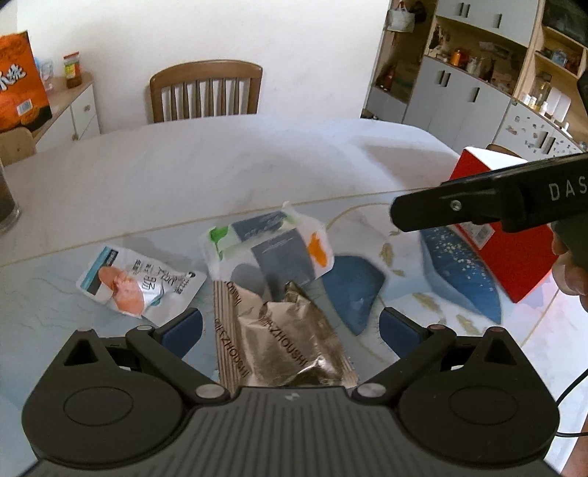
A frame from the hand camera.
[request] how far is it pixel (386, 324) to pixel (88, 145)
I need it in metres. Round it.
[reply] I get 0.56 m.
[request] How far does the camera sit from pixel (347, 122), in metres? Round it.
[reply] The depth is 0.59 m.
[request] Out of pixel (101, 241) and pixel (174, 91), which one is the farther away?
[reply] My answer is pixel (174, 91).
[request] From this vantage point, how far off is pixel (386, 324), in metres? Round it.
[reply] 0.12 m, roughly.
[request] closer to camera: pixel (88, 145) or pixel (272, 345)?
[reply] Should be pixel (272, 345).
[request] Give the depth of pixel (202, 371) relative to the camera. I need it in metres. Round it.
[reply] Approximately 0.18 m.
